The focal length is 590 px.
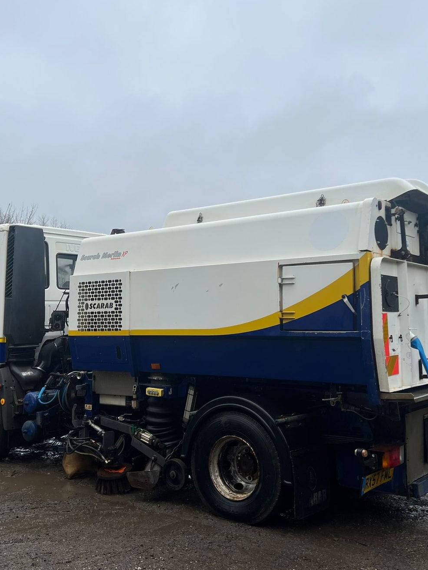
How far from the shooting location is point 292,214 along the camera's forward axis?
4818 mm

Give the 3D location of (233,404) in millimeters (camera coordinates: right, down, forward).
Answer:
(167, 1010, 4988)

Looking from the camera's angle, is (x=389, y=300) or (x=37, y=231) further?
(x=37, y=231)

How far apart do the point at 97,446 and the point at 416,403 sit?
3.35m

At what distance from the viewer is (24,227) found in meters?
7.32

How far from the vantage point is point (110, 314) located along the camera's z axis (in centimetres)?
596

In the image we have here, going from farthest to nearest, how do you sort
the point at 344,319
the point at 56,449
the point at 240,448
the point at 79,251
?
the point at 56,449, the point at 79,251, the point at 240,448, the point at 344,319

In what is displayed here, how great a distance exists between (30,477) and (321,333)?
162 inches

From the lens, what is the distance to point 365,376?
4.29 m

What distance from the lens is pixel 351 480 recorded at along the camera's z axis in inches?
192

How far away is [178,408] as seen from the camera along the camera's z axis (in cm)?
594

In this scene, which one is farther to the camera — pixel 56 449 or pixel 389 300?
pixel 56 449

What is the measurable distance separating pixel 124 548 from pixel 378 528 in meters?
2.14

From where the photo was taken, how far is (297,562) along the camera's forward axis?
4286 millimetres

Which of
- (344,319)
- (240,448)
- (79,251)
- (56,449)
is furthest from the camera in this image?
(56,449)

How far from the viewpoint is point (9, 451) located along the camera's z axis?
7.59m

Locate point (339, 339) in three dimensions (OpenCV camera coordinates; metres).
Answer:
(0.93, 0.41, 4.38)

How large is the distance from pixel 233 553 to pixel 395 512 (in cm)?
185

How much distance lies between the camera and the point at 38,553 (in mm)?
4494

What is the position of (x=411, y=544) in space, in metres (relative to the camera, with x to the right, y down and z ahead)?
(1.54, 2.04, 4.66)

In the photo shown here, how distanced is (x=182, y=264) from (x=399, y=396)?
226cm

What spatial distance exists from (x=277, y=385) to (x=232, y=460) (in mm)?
820
